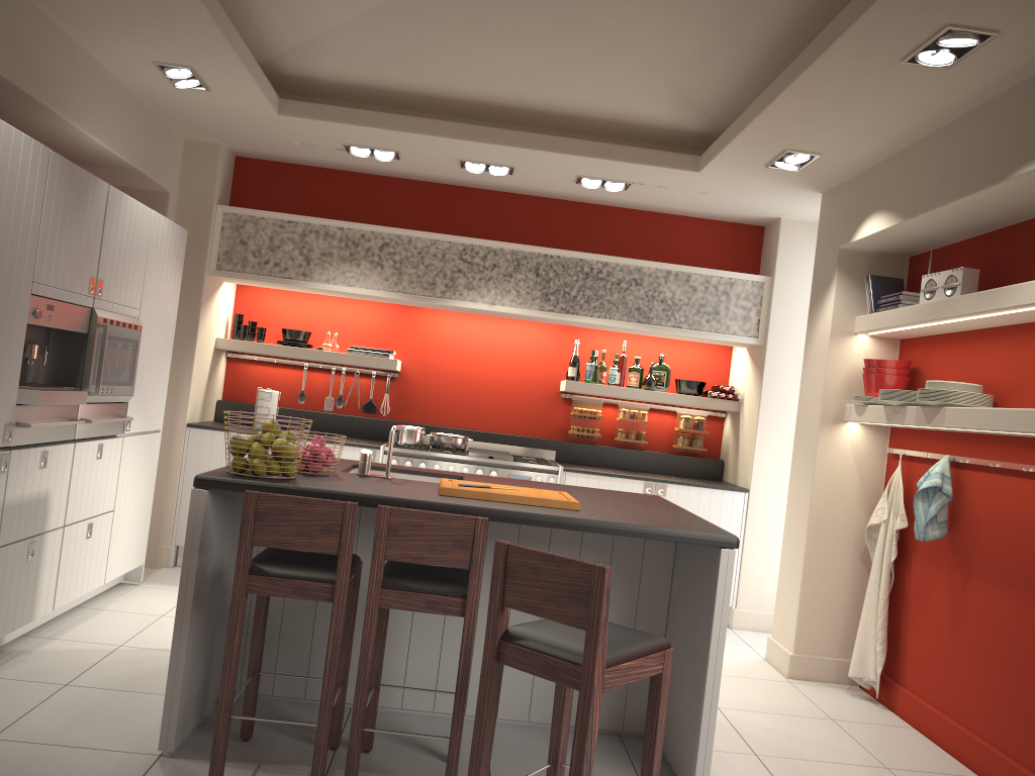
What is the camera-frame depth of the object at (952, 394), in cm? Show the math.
Edges: (917, 394), (986, 397)
Real span across the line of sight ~ 33.7 cm
Span in the image = sqrt((986 - 917)**2 + (397 - 394)**2) = 69 px
Focal length ~ 900 px
Distance = focal length * real span / span in the image = 900 * 33.7 / 69 = 439.6 cm
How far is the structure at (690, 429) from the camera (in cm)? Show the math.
Edges: (690, 411), (690, 451)
Real span across the line of sight ~ 32.5 cm
Span in the image = 451 - 411 = 40 px
Distance = focal length * real span / span in the image = 900 * 32.5 / 40 = 731.2 cm
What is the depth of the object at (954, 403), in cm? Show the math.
Edges: (916, 401), (993, 401)
Real span across the line of sight ~ 37.8 cm
Span in the image = 993 - 916 = 77 px
Distance = focal length * real span / span in the image = 900 * 37.8 / 77 = 441.8 cm
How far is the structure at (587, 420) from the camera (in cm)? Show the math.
Edges: (588, 397), (584, 438)
Real span across the line of sight ~ 33.3 cm
Span in the image = sqrt((588 - 584)**2 + (438 - 397)**2) = 41 px
Distance = focal length * real span / span in the image = 900 * 33.3 / 41 = 731.0 cm
